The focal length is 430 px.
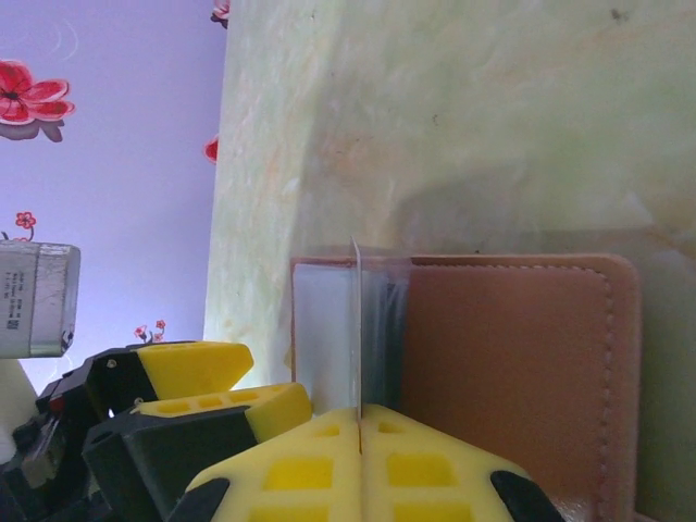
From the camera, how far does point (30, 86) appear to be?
19.03 inches

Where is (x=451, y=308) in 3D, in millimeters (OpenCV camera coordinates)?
(24, 11, 100)

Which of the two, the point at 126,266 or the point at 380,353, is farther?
the point at 126,266

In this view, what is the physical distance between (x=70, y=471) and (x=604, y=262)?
0.606ft

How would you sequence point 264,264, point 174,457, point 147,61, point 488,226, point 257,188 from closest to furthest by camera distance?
1. point 488,226
2. point 174,457
3. point 264,264
4. point 257,188
5. point 147,61

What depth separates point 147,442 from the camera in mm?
124

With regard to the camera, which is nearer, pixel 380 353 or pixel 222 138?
pixel 380 353

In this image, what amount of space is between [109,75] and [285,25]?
1.178 ft

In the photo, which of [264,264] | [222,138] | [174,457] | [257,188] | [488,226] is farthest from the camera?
[222,138]

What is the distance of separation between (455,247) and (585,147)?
0.134ft

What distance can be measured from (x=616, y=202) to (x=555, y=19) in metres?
0.043

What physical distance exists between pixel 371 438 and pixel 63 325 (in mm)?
137

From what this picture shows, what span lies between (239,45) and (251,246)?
21.9 centimetres

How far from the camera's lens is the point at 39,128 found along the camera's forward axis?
0.494 metres

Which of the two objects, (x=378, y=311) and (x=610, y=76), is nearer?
(x=610, y=76)

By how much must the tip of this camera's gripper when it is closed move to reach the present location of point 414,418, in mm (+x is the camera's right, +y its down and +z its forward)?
(15, 4, 18)

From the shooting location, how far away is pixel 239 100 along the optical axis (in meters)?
0.394

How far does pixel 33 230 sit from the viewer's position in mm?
509

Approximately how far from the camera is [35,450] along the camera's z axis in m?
0.142

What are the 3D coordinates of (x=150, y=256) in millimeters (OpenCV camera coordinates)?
(-271, -8, 570)

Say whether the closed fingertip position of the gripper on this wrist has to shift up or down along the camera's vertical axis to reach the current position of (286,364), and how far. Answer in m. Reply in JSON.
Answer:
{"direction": "down", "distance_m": 0.020}

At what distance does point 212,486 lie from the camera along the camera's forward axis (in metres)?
0.062

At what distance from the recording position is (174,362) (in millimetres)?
240

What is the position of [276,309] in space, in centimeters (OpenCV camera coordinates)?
(-4.5, 2.9, 25.4)

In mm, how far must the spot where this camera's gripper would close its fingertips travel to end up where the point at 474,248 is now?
51

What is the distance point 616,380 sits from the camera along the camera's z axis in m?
0.068

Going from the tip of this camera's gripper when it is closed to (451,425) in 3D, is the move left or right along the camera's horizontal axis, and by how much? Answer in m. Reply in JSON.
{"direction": "right", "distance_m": 0.022}
